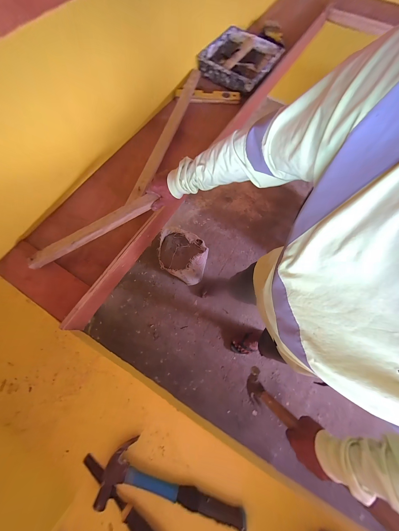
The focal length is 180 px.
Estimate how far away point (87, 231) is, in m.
0.533
